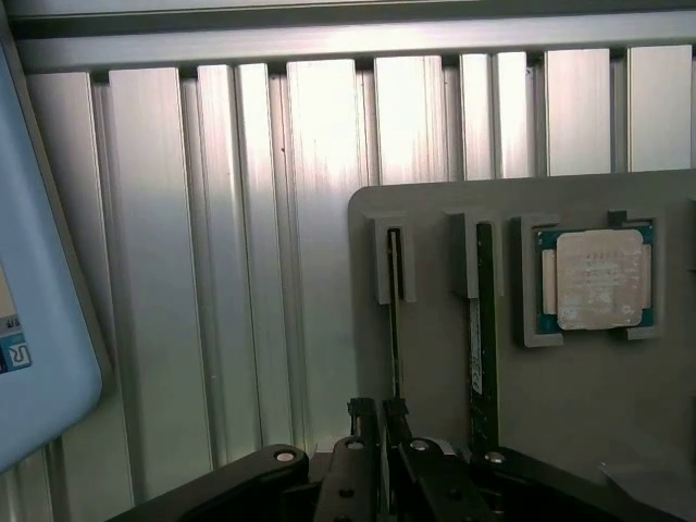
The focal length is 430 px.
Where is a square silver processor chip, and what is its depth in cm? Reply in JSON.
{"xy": [600, 282], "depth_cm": 18.4}
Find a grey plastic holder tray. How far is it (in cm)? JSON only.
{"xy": [588, 399], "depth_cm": 20.3}
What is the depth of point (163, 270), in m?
0.197
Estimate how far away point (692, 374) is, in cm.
20.4
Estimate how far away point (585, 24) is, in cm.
19.7
